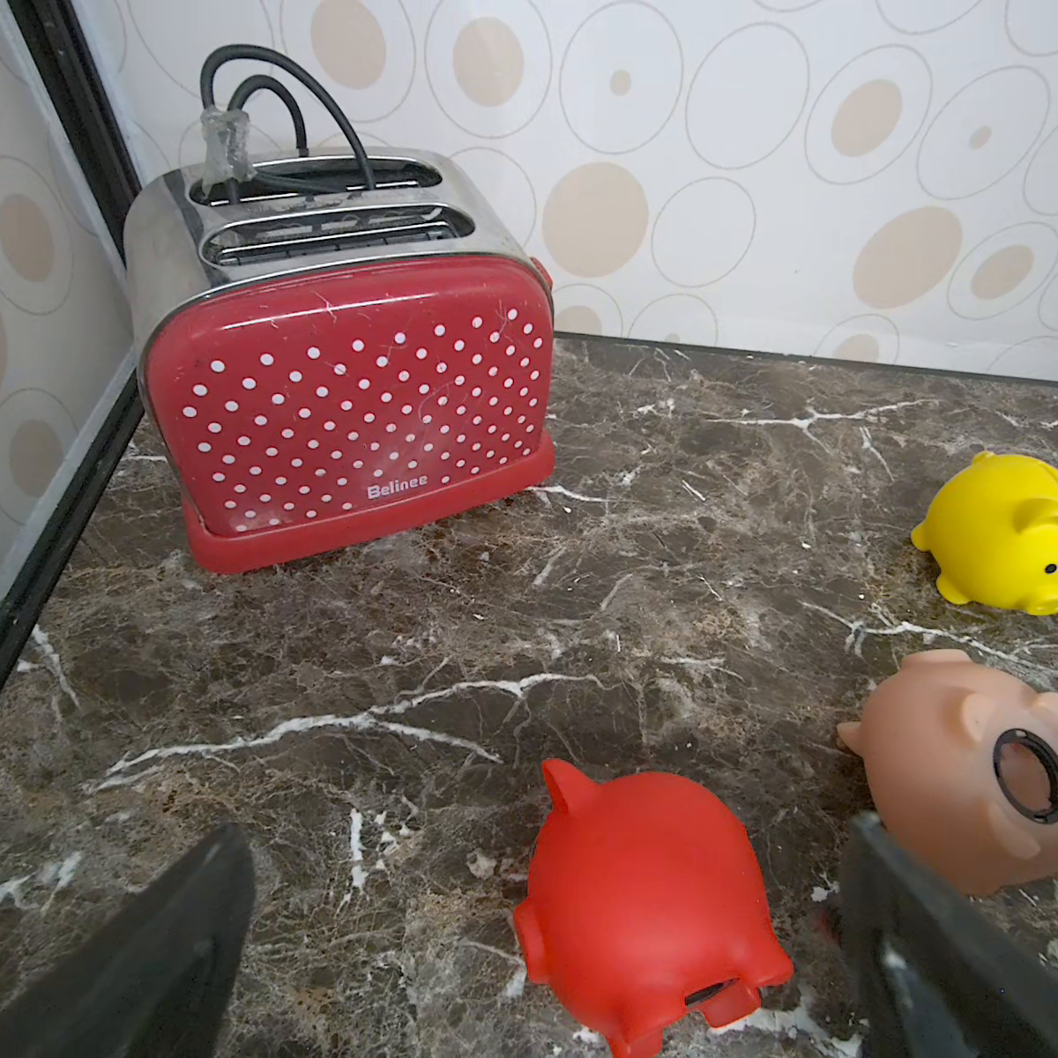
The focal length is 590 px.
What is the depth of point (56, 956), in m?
0.293
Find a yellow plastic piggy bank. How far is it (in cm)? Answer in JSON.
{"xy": [1018, 538], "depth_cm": 42.6}
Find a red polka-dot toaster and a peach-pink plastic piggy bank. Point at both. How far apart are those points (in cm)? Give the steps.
Red polka-dot toaster: at (342, 324), depth: about 31.9 cm
Peach-pink plastic piggy bank: at (965, 743), depth: about 30.9 cm
Difference in the image plane: about 38.9 cm
Depth difference = 31.9 - 30.9 = 1.0 cm
Total distance = sqrt(difference in the image plane^2 + depth difference^2) = sqrt(38.9^2 + 1.0^2) = 38.9 cm
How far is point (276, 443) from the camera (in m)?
0.353
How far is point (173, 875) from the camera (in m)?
0.082
